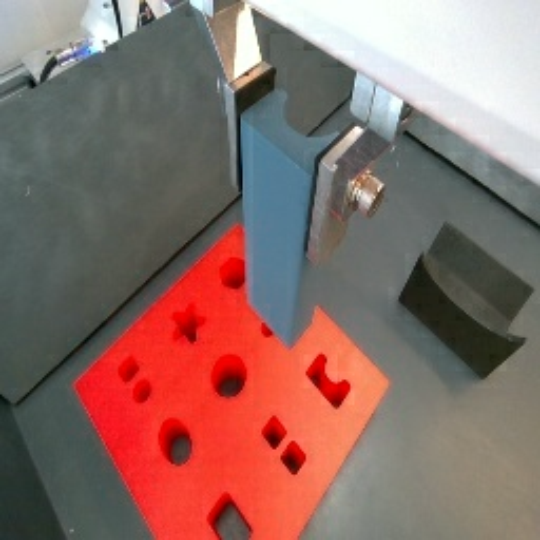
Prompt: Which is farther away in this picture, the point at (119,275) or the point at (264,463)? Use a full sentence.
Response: Comparing the point at (264,463) and the point at (119,275), the more distant object is the point at (119,275).

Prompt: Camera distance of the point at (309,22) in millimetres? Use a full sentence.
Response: From the viewpoint of this photo, the point at (309,22) is 84 mm away.

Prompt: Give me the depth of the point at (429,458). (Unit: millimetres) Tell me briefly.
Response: The point at (429,458) sits 349 mm from the camera.

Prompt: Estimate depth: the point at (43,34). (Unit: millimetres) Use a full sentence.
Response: The estimated depth of the point at (43,34) from the camera is 746 mm.

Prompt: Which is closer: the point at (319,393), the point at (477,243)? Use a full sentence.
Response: Of the two, the point at (319,393) and the point at (477,243), the one nearest the camera is the point at (319,393).

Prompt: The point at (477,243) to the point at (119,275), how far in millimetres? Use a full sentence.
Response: Going straight from the point at (477,243) to the point at (119,275) covers 499 mm.

